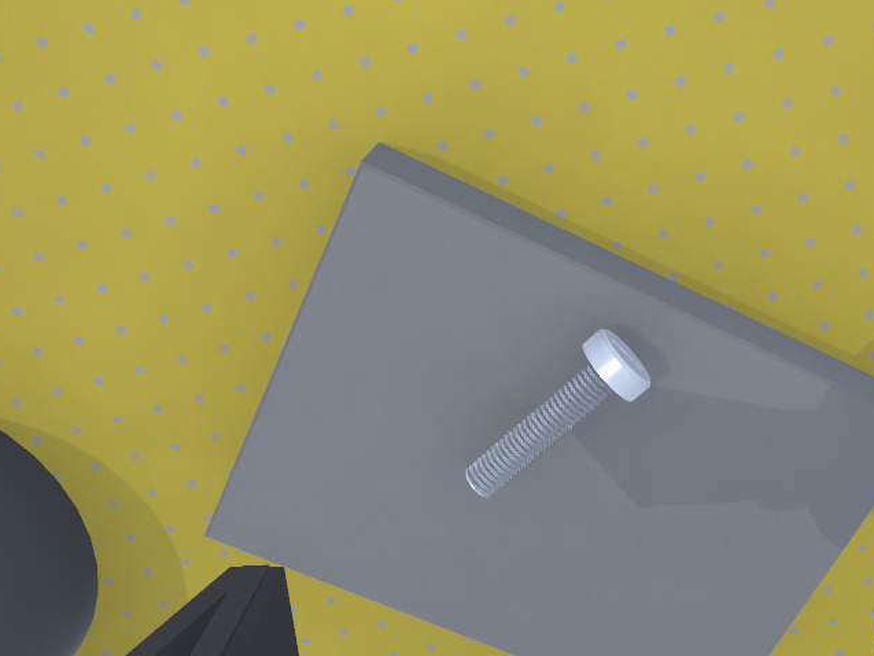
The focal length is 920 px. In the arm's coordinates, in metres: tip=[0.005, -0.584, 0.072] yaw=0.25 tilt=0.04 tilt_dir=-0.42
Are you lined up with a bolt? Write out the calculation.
Bolt: pixel (561, 411)
Where the gripper would land: (561, 338)
Gap right in the image ≈ -0.001 m
Gap up in the image ≈ -0.012 m
Image right, in the arm's axes = (cos(yaw), sin(yaw)) = (cos(0.25), sin(0.25)) = (0.969, 0.247)
Image up, in the arm's axes = (-sin(yaw), cos(yaw)) = (-0.247, 0.969)
Move = gap right * image right + gap up * image up = -0.001 * (0.969, 0.247) + (-0.012) * (-0.247, 0.969) = (0.002, -0.012) m
Goal = tip + move = (0.005, -0.584) + (0.002, -0.012) = (0.007, -0.596) m
Distance to move = sqrt(0.002^2 + (-0.012)^2) = 0.012 m
Lined up (within 0.02 m)? 0.012 < 0.02, so yes
